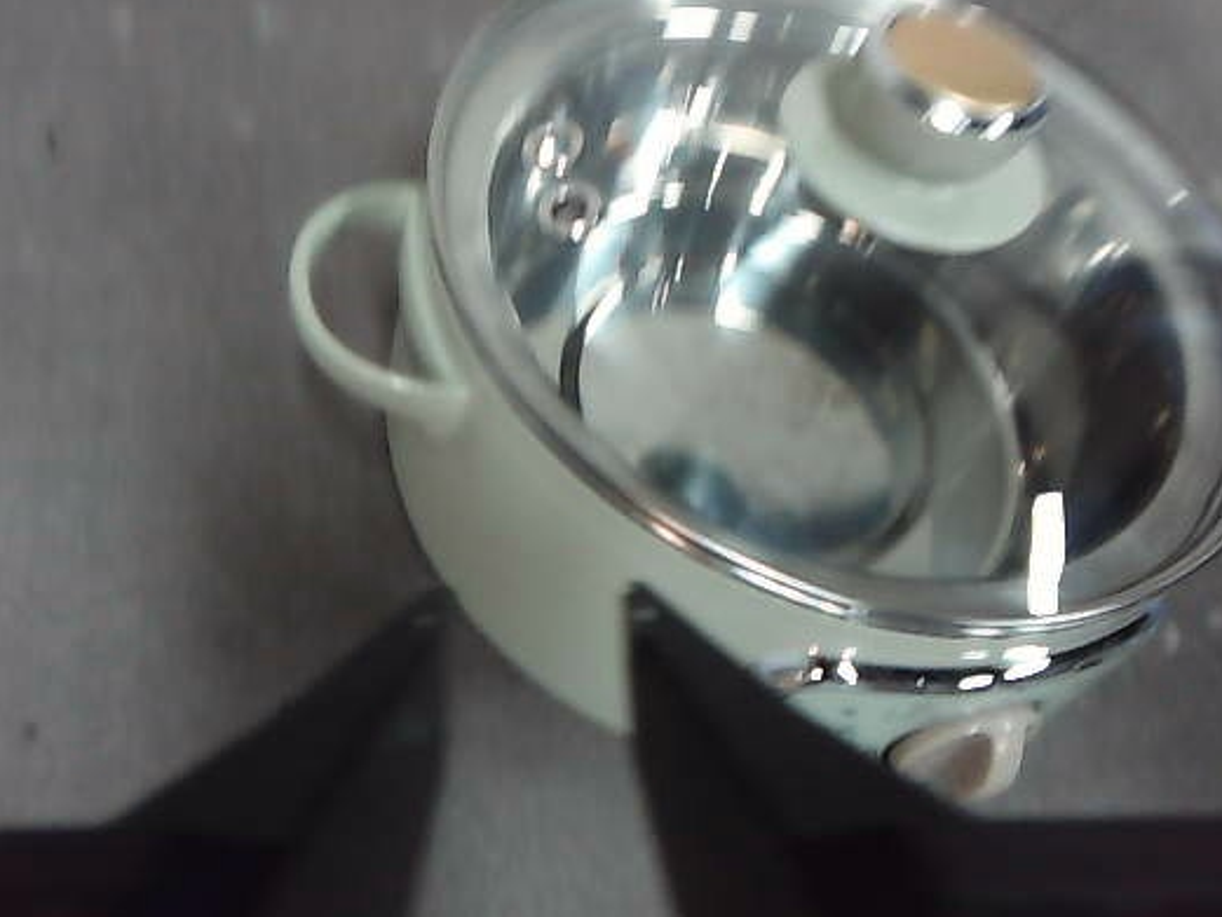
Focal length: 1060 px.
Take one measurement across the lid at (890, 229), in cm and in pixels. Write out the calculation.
Physical span: about 14.6 cm
Edges: (682, 547), (1019, 34)
Span in the image = sqrt((1019 - 682)^2 + (547 - 34)^2) = 614 px
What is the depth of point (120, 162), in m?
0.44
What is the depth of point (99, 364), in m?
0.39
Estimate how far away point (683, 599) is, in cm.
24.5
